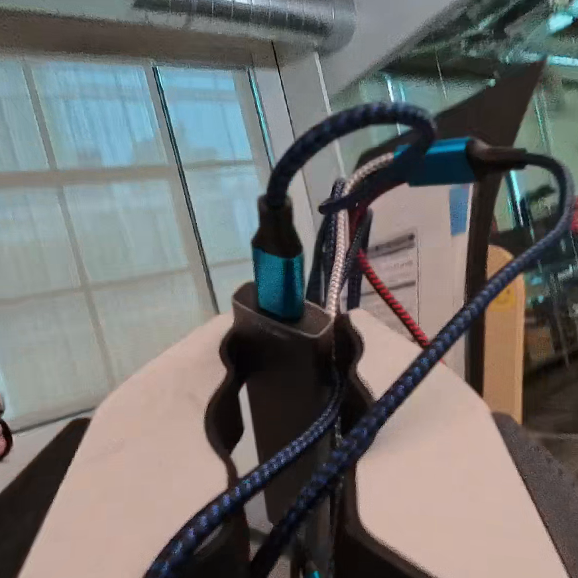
Q: depth of the blue-shelled usb-c plug at pixel (x=278, y=278)
Report lengths in cm. Just the number.
A: 11.3
Q: How far back from the lens is the dark grey hub at pixel (x=289, y=415)? Report lengths in cm. Just the number.
A: 12.3
Q: Distance of the spot at pixel (x=297, y=79) from the lens? Report lengths in cm. Just the number.
A: 399.6
Q: Camera distance of the spot at pixel (x=147, y=457)? Report lengths in cm. Just the number.
A: 8.3
Q: What distance separates the spot at pixel (x=293, y=10) from the camera? Report lengths in cm. Just the number.
A: 335.6
